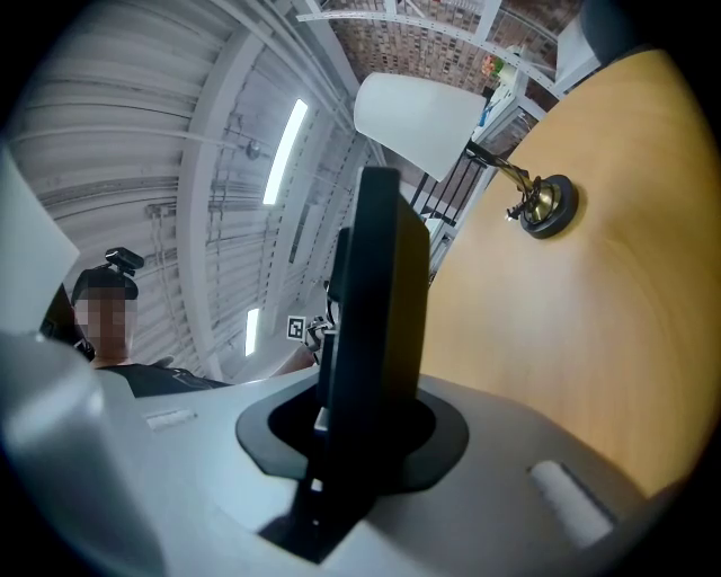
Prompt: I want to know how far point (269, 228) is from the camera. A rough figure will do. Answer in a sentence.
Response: Looking through the camera, point (269, 228) is about 279 cm away.

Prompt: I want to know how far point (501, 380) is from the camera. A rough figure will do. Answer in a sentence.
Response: Looking through the camera, point (501, 380) is about 19 cm away.

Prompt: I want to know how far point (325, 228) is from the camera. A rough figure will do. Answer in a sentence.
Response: Looking through the camera, point (325, 228) is about 434 cm away.

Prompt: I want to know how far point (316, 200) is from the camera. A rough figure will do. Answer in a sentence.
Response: Looking through the camera, point (316, 200) is about 350 cm away.

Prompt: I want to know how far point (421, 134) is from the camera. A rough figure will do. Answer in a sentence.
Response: Looking through the camera, point (421, 134) is about 19 cm away.

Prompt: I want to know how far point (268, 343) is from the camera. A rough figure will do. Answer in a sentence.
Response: Looking through the camera, point (268, 343) is about 407 cm away.

